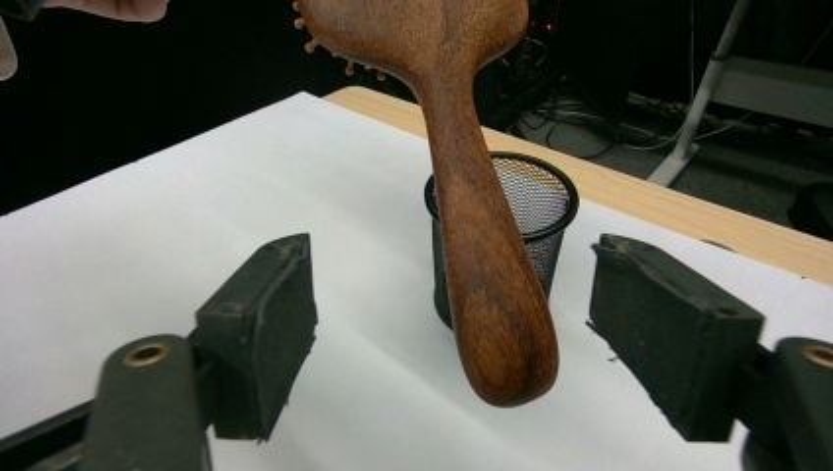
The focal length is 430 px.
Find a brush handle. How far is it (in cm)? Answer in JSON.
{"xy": [503, 330], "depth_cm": 11.3}
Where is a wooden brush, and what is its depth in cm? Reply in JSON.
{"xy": [427, 40], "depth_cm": 13.6}
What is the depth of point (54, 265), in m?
0.37
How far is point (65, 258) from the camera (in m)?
0.37
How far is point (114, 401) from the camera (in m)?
0.05
